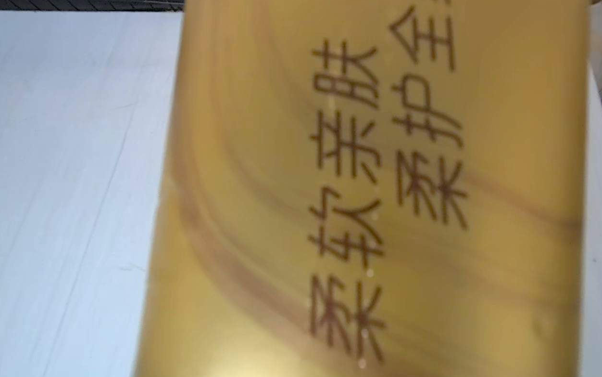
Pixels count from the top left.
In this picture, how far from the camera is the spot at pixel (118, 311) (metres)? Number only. 0.156
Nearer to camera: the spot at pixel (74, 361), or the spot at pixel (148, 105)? spot at pixel (74, 361)
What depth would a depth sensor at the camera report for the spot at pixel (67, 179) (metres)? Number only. 0.184
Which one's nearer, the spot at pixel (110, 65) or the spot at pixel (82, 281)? spot at pixel (82, 281)
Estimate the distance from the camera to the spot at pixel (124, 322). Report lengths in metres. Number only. 0.154
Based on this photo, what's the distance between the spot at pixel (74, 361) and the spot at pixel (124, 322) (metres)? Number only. 0.022
